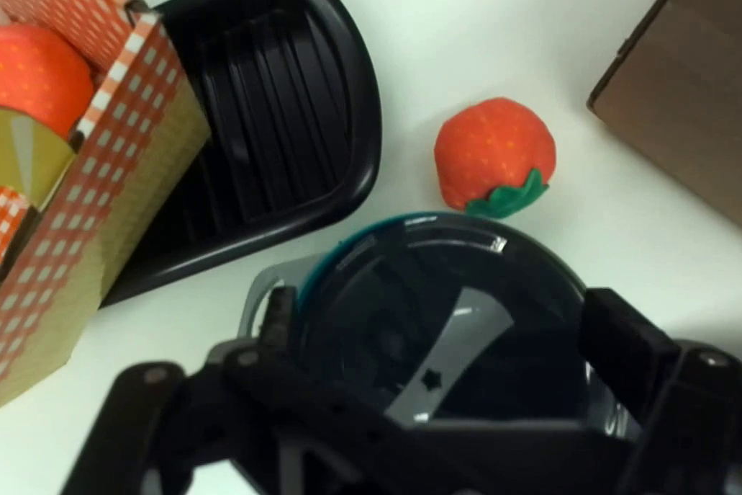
- the red strawberry seen at [494, 150] width estimate: 5.5 cm
- farther one between the red strawberry seen at [494, 150] and the dark lid seen at [415, 303]: the red strawberry
- straight-line distance the red strawberry seen at [494, 150] to the dark lid seen at [415, 303]: 9.0 cm
